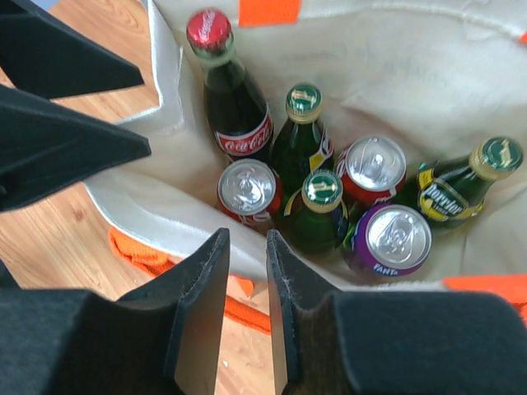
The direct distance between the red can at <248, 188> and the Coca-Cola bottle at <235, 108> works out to 0.078 metres.
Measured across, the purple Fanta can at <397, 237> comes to 0.063 metres.
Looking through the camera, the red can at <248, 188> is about 0.298 metres away.
